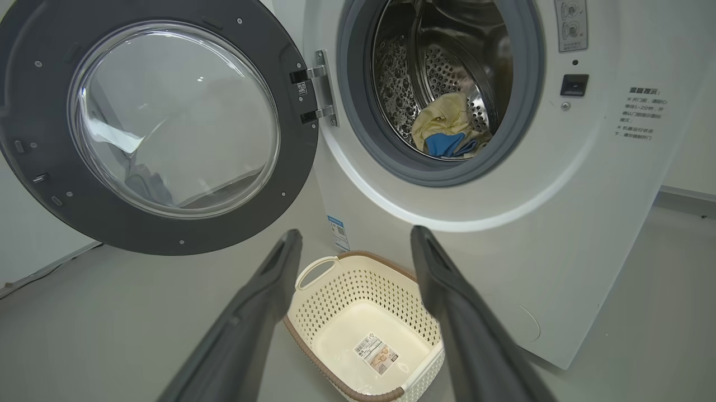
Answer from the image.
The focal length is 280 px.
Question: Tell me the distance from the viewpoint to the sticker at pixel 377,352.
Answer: 0.531 metres.

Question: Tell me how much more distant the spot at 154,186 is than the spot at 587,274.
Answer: 0.070 metres.

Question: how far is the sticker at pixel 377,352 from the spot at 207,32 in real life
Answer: 0.599 metres.

